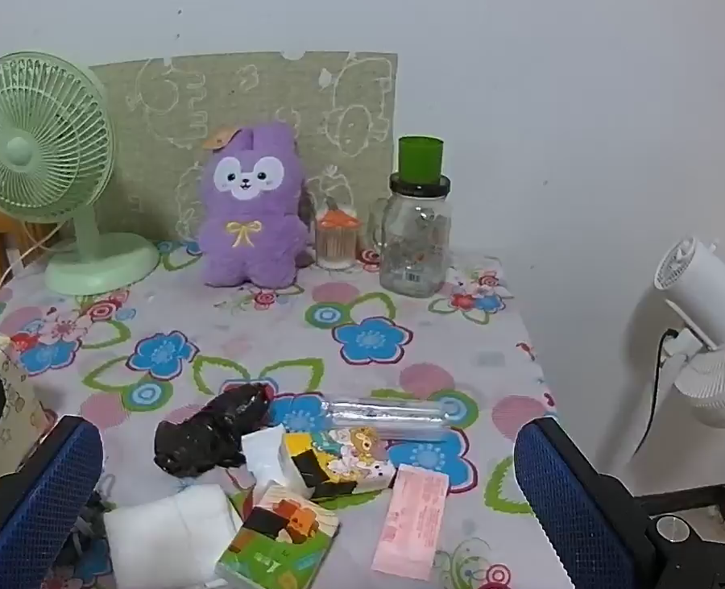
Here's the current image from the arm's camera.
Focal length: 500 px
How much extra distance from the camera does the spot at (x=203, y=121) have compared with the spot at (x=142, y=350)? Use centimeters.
16.3 cm
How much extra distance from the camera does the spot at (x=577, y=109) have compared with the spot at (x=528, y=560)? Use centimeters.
32.9 cm
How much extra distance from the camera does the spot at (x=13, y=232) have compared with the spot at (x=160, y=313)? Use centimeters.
14.5 cm
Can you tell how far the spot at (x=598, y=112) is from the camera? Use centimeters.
62.4 cm
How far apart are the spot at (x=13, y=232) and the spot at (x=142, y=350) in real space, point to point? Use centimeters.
45.4 cm
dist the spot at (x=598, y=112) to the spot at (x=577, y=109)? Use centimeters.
3.5 cm
